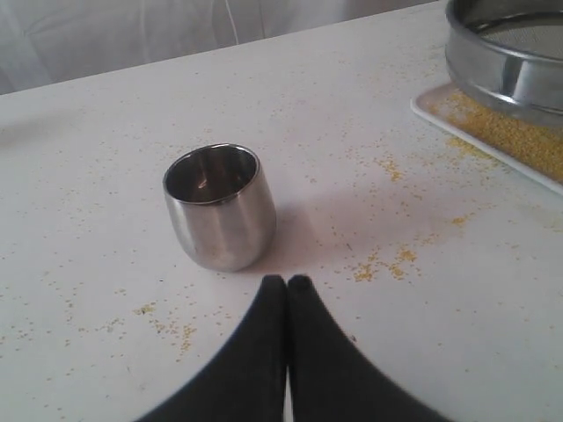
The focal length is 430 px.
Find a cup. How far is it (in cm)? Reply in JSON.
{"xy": [220, 211], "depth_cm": 27.1}
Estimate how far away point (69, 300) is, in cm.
32.1
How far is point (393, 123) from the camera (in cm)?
44.6
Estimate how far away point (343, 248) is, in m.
0.322
